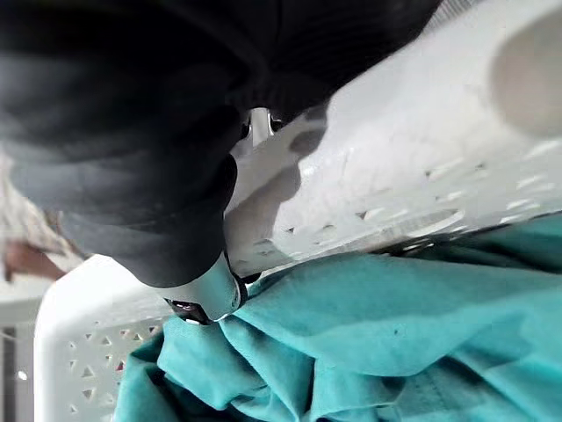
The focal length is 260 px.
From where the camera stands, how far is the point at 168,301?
0.083 m

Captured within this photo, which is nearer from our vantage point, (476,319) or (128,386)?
(476,319)

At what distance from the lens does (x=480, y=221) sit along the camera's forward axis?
0.317ft

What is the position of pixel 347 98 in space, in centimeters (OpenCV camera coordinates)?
(1.7, -2.9, 6.2)

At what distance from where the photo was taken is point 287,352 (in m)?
0.113

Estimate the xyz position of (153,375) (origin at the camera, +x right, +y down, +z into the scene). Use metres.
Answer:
(-0.070, 0.089, 0.152)

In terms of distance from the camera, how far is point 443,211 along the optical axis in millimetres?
83

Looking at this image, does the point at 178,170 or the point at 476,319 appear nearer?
the point at 178,170

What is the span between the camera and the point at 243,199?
3.01 inches

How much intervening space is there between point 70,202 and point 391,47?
3.33 inches

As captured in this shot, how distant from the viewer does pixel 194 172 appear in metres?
0.053

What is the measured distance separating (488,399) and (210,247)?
11.3 centimetres

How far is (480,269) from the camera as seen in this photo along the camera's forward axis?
0.094 metres

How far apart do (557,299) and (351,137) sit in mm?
89

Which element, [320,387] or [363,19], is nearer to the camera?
[363,19]

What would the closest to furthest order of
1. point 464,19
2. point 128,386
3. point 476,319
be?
point 464,19 → point 476,319 → point 128,386

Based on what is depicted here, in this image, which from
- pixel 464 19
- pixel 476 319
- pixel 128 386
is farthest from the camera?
pixel 128 386

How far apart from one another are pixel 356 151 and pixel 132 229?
54 mm

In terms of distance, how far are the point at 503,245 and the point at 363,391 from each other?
0.082 metres

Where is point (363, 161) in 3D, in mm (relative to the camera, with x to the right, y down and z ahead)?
(21, -14, 64)

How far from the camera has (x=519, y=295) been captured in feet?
0.285

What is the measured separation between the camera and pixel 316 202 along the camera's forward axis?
72 mm

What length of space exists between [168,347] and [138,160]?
0.127 meters
